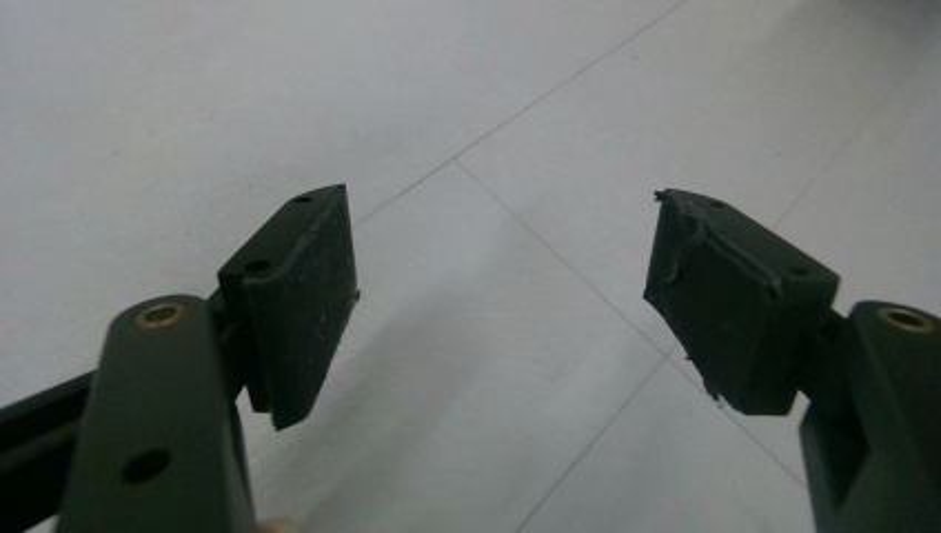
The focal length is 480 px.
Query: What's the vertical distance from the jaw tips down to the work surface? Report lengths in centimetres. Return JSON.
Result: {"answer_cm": 3.8}
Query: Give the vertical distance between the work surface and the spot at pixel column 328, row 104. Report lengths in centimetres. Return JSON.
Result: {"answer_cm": 0.0}
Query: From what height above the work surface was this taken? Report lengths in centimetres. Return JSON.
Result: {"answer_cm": 13.2}
